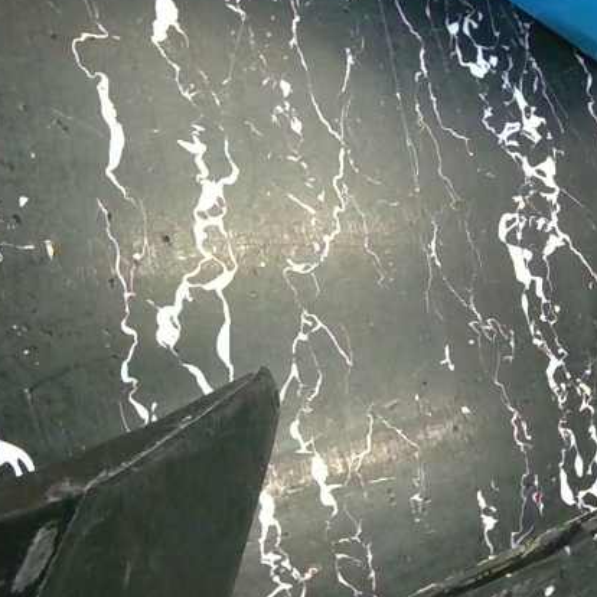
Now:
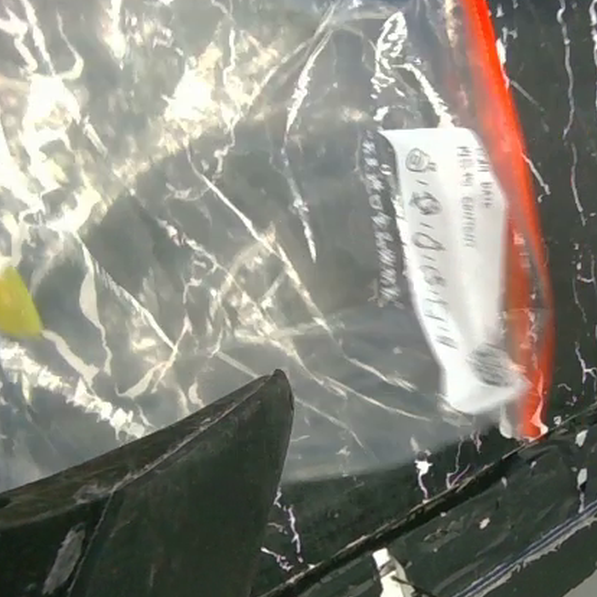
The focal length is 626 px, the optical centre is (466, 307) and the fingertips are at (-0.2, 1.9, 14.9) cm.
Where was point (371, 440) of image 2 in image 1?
[441, 490]
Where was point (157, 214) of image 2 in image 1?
[279, 281]
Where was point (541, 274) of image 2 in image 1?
[594, 352]
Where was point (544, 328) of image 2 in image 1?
out of view
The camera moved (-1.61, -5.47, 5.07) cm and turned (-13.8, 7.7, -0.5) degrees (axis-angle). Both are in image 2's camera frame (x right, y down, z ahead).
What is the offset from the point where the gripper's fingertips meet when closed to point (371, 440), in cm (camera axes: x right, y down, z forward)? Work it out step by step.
Same point in image 1: (441, 490)
Lens distortion: small
With the camera's turn undone = (441, 490) rotated by (13.8, -7.7, 0.5) degrees = (357, 335)
Shift in y = 335 - 440 = -105 px
Pixels from centre = 335 - 307 = 28 px
Depth = (focal length * move down - pixels from centre * move ahead) / shift = (626 * (-5.47) - 28 * 5.07) / (-105) = (-3424.22 - 141.96) / (-105) = -3566.18 / (-105) = 34.0 cm
Right of the camera = (x - centre x) * depth / focal length = (371 - 466) * 34.0 / 626 = -5.2 cm
Down from the camera = (y - centre y) * depth / focal length = (440 - 307) * 34.0 / 626 = 7.2 cm
Offset = (right, down, depth) - fingertips = (-5.2, 7.2, 34.0) - (-0.2, 1.9, 14.9) = (-5.0, 5.3, 19.1) cm
Between the fingers? no
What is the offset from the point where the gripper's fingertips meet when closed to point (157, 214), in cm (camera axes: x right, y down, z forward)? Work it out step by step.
Same point in image 1: (279, 281)
Lens distortion: small
With the camera's turn undone = (279, 281) rotated by (13.8, -7.7, 0.5) degrees = (173, 117)
Shift in y = 117 - 214 = -97 px
Pixels from centre = 117 - 307 = -190 px
Depth = (focal length * move down - pixels from centre * move ahead) / shift = (626 * (-5.47) - (-190) * 5.07) / (-97) = (-3424.22 - (-963.3)) / (-97) = -2460.92 / (-97) = 25.4 cm
Right of the camera = (x - centre x) * depth / focal length = (157 - 466) * 25.4 / 626 = -12.5 cm
Down from the camera = (y - centre y) * depth / focal length = (214 - 307) * 25.4 / 626 = -3.8 cm
Offset = (right, down, depth) - fingertips = (-12.5, -3.8, 25.4) - (-0.2, 1.9, 14.9) = (-12.3, -5.7, 10.5) cm
Between the fingers? no
